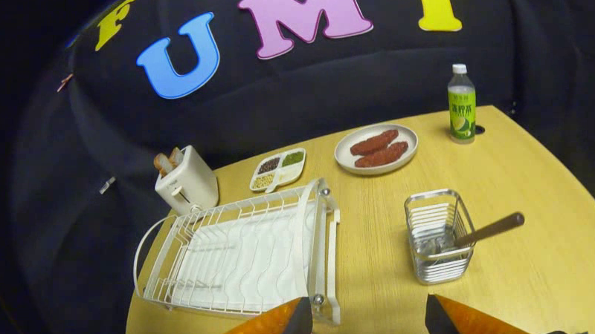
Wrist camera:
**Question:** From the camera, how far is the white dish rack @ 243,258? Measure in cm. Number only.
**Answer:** 43.4

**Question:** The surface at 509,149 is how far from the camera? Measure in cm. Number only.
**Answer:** 38.0

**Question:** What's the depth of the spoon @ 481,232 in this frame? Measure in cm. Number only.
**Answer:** 15.4

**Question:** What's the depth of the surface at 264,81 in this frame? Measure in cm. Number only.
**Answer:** 73.2

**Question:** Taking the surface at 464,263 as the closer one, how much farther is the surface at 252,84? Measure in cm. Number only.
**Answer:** 53.4

